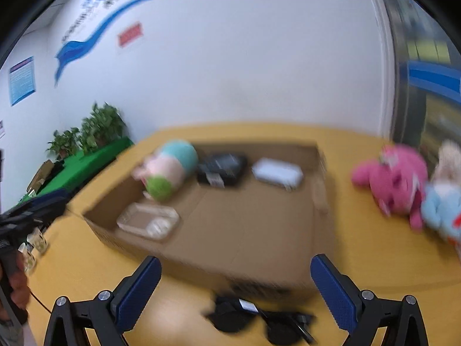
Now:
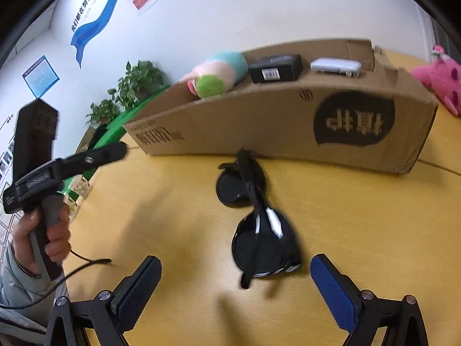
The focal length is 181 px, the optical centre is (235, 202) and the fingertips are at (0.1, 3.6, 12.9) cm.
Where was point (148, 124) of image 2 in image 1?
[100, 232]
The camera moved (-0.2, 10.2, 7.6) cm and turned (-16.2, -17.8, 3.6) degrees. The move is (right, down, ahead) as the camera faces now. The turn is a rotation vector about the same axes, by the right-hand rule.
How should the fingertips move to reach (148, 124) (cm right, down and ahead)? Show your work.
Match in image 1: (100, 232)
Lens distortion: too large to triangulate
Estimated depth ~ 22.7 cm
Right of the camera ~ -13.0 cm
Down from the camera ~ -11.5 cm
From the fingertips = (right, down, depth) - fingertips = (-13.0, -11.5, 22.7) - (0.1, 3.6, 12.9) = (-13.1, -15.1, 9.8) cm
Between the fingers? no
